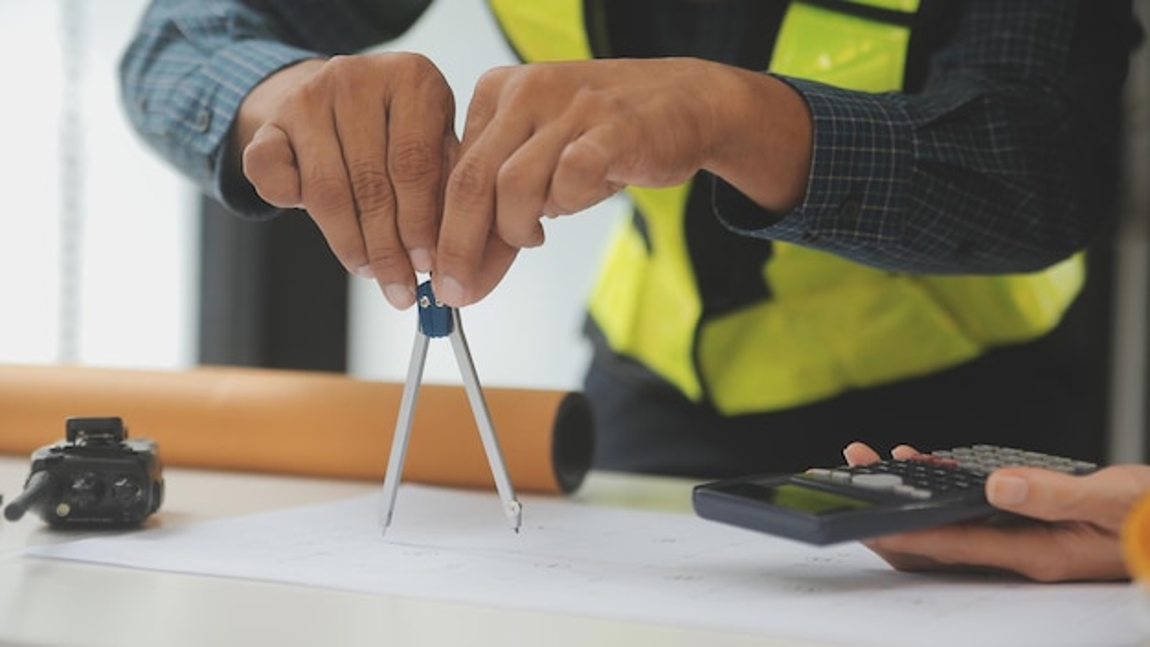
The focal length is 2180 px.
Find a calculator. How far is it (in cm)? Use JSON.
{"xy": [868, 493], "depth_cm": 76.5}
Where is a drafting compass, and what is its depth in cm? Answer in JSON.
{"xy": [474, 394], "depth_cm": 85.6}
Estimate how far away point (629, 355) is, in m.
1.255
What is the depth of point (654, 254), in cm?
124.1
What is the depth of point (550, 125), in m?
0.817
